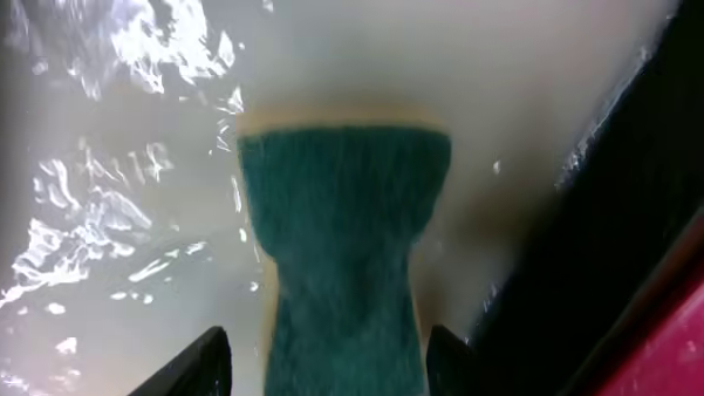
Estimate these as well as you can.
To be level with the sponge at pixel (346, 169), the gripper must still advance 2.3 cm.
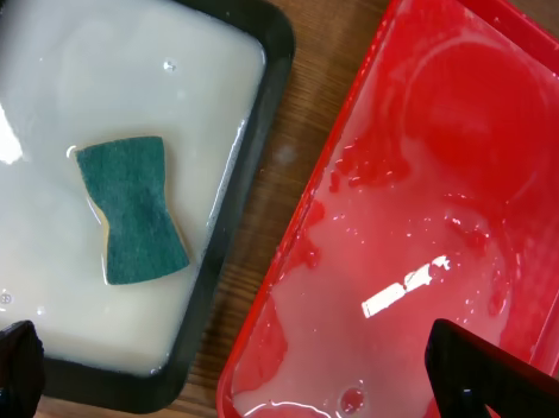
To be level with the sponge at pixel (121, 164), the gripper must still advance 17.3 cm.
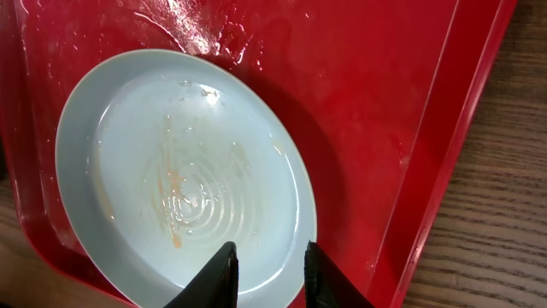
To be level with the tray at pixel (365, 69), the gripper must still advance 6.8 cm.
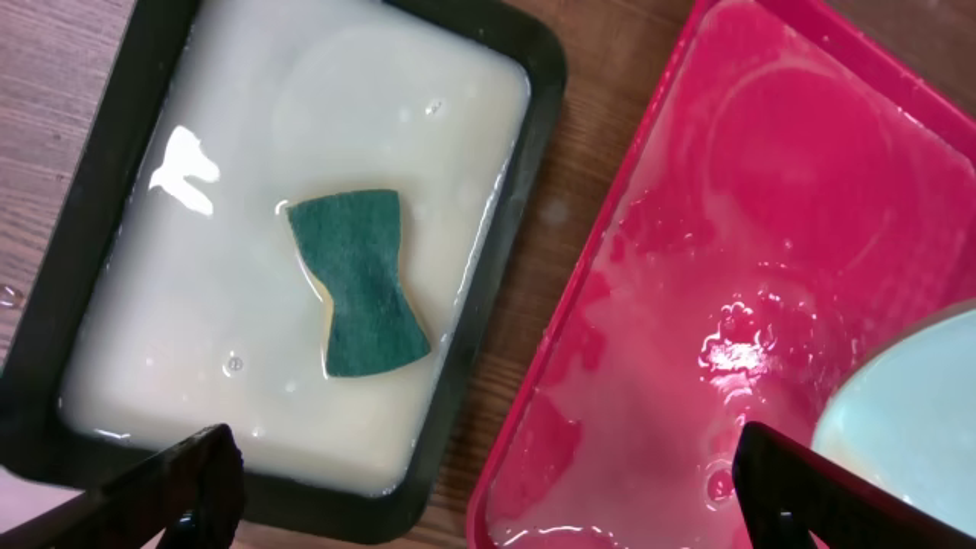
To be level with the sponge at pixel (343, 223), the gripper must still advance 17.4 cm.
